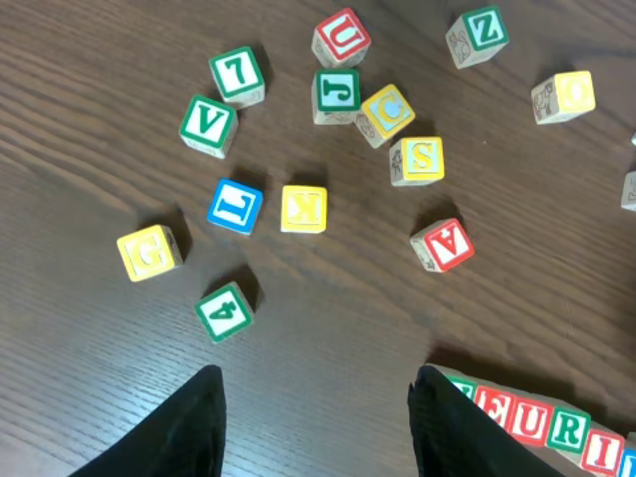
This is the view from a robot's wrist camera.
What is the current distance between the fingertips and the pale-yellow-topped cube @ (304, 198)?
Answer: around 207 mm
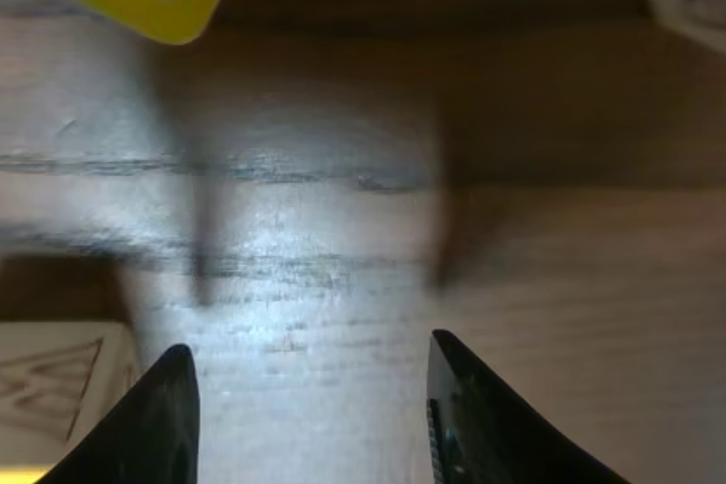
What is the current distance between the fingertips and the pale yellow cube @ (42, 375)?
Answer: around 43 mm
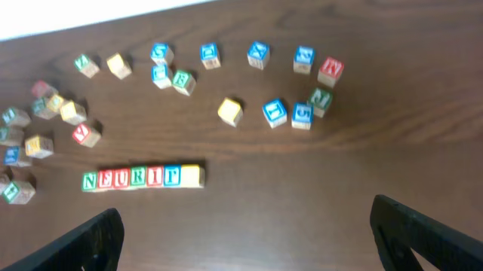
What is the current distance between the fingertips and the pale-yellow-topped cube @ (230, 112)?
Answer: around 321 mm
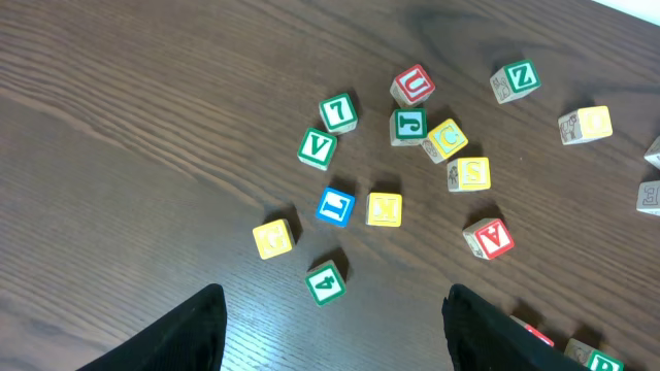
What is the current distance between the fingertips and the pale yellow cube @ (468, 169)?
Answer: around 261 mm
